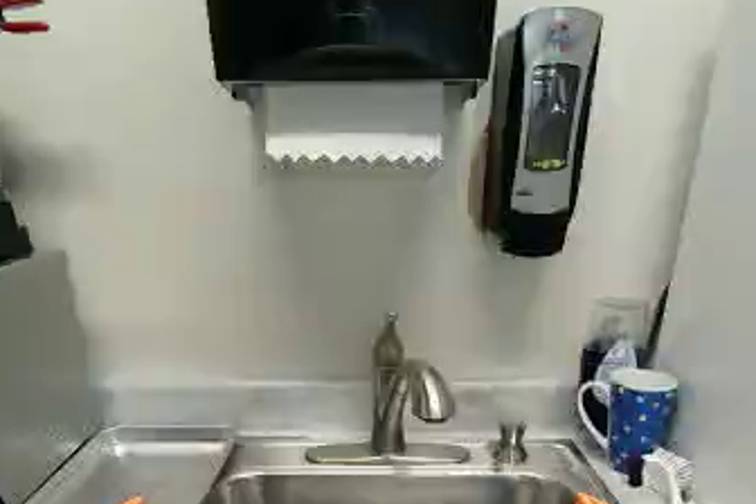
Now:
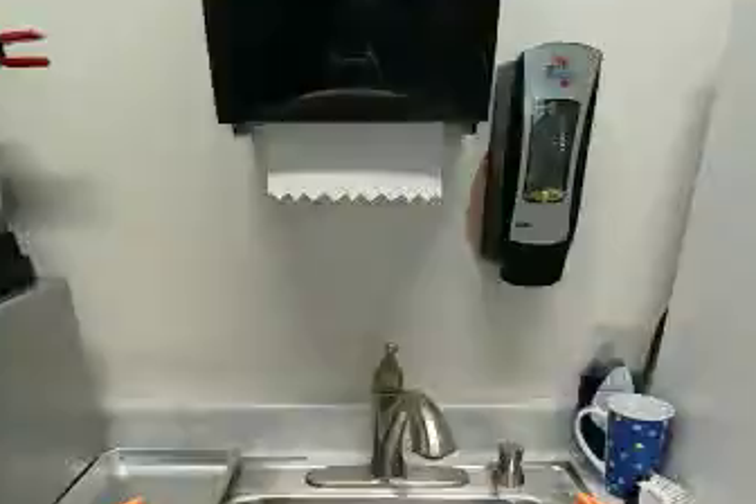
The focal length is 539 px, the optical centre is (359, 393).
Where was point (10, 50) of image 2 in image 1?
[9, 15]
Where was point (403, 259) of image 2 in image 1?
[404, 233]
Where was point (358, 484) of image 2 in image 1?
[358, 461]
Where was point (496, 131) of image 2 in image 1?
[496, 102]
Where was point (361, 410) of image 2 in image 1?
[360, 385]
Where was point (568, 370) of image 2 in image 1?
[570, 344]
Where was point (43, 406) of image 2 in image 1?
[39, 376]
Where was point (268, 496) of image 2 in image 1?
[267, 473]
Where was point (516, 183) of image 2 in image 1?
[517, 151]
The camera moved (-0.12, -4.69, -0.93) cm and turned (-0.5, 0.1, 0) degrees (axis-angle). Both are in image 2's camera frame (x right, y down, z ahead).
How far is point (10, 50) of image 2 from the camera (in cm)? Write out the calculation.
Same point in image 1: (9, 15)
Lens distortion: too large to triangulate
Depth by eye ≈ 72.8 cm
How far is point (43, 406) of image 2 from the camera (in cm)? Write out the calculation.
Same point in image 1: (39, 376)
Lens distortion: small
Without the rotation = (39, 376) rotated by (0.5, -0.1, 0) degrees = (38, 371)
Parallax in y = 371 - 406 = -35 px
Pixels from centre = 371 - 393 = -22 px
Depth = (focal length * move down - pixels from centre * move ahead) / parallax = (539 * (-4.69) - (-22) * (-0.93)) / (-35) = (-2527.91 - 20.46) / (-35) = -2548.37 / (-35) = 72.8 cm
